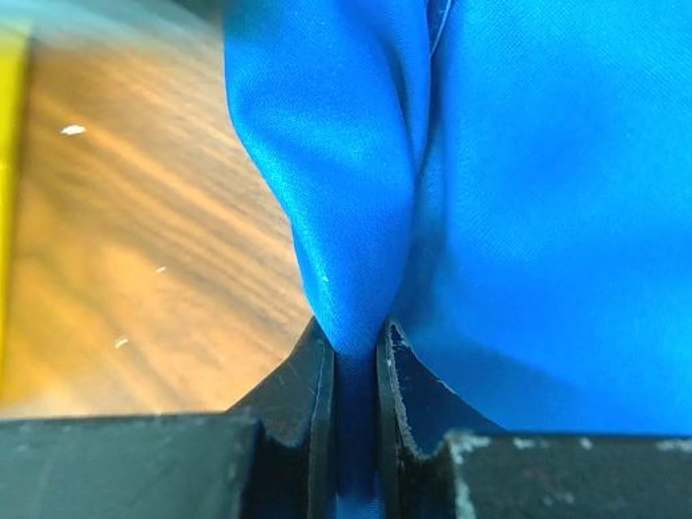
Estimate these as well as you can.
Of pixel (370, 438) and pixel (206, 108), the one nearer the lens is pixel (370, 438).
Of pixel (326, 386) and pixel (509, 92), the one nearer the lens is pixel (326, 386).
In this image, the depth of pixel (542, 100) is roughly 5 in.
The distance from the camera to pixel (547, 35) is 4 in.
